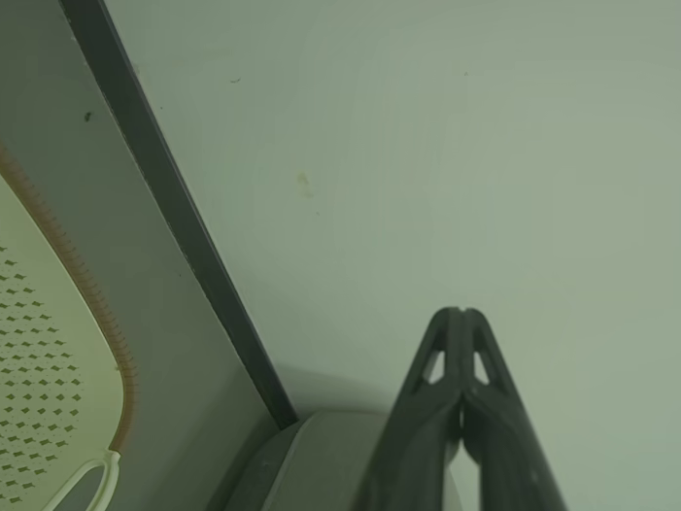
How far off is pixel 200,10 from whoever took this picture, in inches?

about 21.1 inches

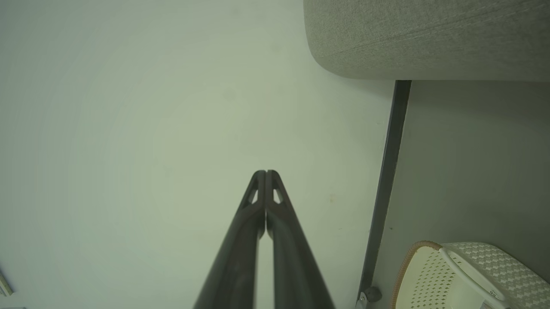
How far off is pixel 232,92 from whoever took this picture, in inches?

about 20.3 inches

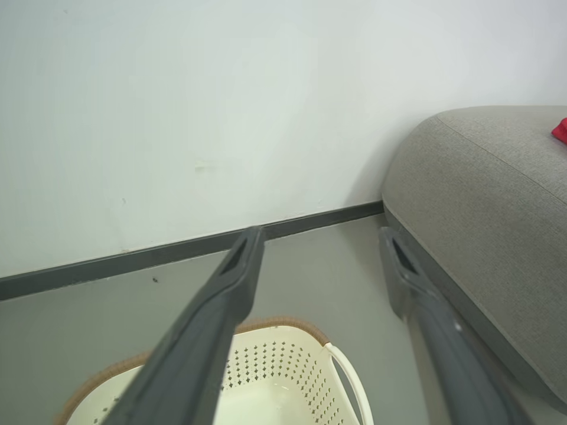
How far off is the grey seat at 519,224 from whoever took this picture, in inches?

about 14.9 inches

